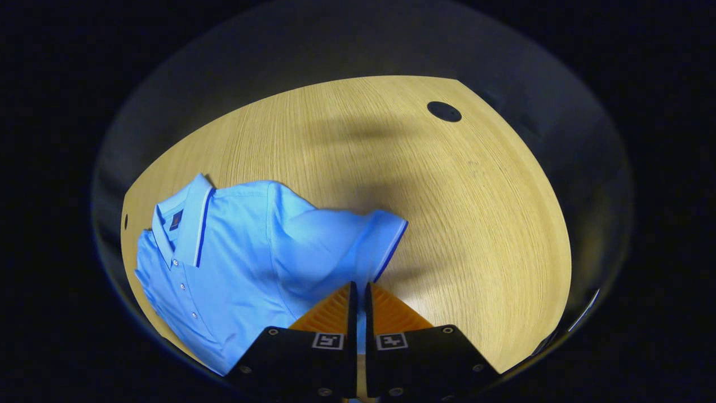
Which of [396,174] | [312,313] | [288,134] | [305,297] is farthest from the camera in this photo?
[288,134]

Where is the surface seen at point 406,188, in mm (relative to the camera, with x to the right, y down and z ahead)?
(45, -14, 164)

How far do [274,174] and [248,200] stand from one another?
41mm

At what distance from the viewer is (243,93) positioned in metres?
0.21

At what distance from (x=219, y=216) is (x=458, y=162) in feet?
0.89

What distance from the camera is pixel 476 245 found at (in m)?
0.14

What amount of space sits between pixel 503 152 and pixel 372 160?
194mm

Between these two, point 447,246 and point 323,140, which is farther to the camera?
point 323,140

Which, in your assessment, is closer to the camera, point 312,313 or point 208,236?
point 312,313

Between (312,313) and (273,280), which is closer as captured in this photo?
(312,313)

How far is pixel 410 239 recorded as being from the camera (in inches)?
5.77

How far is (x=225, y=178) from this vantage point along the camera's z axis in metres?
0.17

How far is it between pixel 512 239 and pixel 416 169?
0.466 ft

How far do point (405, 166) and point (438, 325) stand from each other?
0.18 metres

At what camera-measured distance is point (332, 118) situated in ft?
0.66

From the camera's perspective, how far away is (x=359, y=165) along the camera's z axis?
0.17 m

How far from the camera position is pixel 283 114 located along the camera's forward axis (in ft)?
0.69

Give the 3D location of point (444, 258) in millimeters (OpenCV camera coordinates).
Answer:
(76, 56, 139)

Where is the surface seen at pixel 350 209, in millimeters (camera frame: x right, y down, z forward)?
(-6, 8, 158)

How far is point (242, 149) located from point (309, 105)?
113 millimetres

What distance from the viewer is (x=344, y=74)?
240 mm

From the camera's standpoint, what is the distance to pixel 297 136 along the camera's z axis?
19.2 cm

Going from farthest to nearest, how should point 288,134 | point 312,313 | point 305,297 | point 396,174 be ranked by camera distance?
point 288,134 → point 396,174 → point 305,297 → point 312,313
